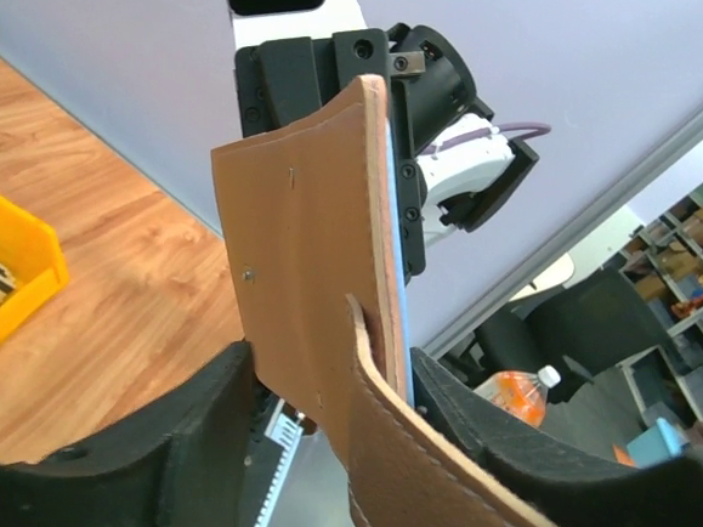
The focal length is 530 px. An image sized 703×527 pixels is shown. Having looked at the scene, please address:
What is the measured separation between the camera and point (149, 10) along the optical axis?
0.83 metres

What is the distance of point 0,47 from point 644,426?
4.75m

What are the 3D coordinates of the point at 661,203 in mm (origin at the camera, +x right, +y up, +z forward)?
(2099, 406, 3648)

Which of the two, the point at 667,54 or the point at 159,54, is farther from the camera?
the point at 159,54

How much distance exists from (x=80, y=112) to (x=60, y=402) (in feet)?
2.03

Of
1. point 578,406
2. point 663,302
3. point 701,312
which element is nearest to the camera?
point 578,406

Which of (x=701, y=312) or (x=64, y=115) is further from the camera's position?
(x=701, y=312)

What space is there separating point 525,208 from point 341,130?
2.587 ft

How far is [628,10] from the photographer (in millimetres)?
716

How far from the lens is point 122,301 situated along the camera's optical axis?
64.8 cm

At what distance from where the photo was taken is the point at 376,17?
77.8cm

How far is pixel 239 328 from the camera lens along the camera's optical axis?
2.486 feet

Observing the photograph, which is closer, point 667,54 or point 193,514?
point 193,514

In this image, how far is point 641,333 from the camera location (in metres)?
2.34

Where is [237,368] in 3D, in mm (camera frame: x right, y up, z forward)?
(-25, -23, 112)

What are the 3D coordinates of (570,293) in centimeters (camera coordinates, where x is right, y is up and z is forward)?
(108.9, -15.0, 266.2)

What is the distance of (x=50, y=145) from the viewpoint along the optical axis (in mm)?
760

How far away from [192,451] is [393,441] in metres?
0.04

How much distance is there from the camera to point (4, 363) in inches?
19.49

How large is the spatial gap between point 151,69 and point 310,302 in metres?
0.85

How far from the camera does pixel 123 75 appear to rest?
34.82 inches

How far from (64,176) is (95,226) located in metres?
0.10

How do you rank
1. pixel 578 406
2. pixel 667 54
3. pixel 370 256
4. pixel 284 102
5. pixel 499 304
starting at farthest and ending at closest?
pixel 578 406
pixel 499 304
pixel 667 54
pixel 284 102
pixel 370 256
